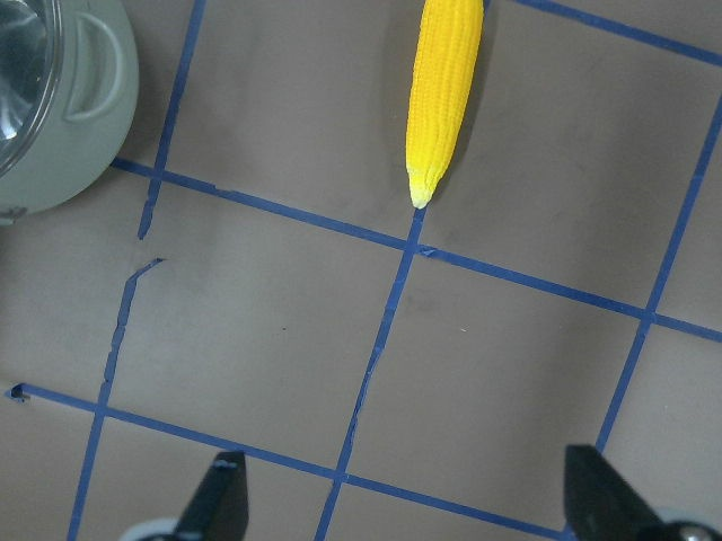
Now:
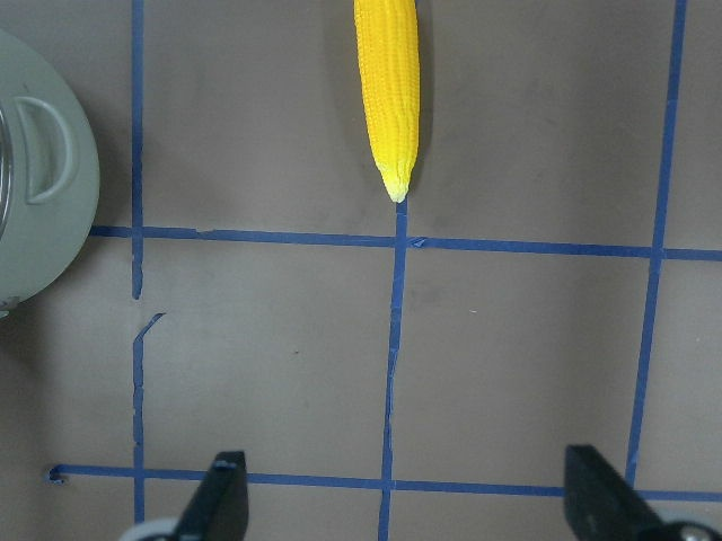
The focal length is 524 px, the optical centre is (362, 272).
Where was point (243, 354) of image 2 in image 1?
[231, 318]
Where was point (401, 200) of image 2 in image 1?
[421, 206]
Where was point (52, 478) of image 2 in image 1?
[13, 395]
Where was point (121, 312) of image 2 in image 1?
[122, 249]
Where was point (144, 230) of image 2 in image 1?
[165, 174]
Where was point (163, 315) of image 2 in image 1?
[162, 261]
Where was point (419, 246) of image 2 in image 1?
[427, 255]
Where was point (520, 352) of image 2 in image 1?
[498, 379]
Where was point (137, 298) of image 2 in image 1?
[141, 238]
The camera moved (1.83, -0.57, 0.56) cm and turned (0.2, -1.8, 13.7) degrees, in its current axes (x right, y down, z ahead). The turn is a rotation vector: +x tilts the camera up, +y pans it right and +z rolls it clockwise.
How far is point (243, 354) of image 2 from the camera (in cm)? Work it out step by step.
Match in image 1: (231, 318)
Lens distortion: small
Without the rotation = (231, 318) rotated by (-0.2, 1.8, -13.7) degrees = (263, 347)
Shift in x = 263 - 243 = 20 px
Pixels from centre = 263 - 362 = -99 px
Depth = (focal length * move right - pixels from centre * move ahead) / shift = (524 * 1.83 - (-99) * 0.56) / 20 = (958.92 - (-55.44)) / 20 = 1014.36 / 20 = 50.7 cm
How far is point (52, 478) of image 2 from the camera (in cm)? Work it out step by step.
Match in image 1: (13, 395)
Lens distortion: small
Without the rotation = (13, 395) rotated by (-0.2, 1.8, -13.7) degrees = (74, 470)
Shift in x = 74 - 52 = 22 px
Pixels from centre = 74 - 362 = -288 px
Depth = (focal length * move right - pixels from centre * move ahead) / shift = (524 * 1.83 - (-288) * 0.56) / 22 = (958.92 - (-161.28)) / 22 = 1120.2 / 22 = 50.9 cm
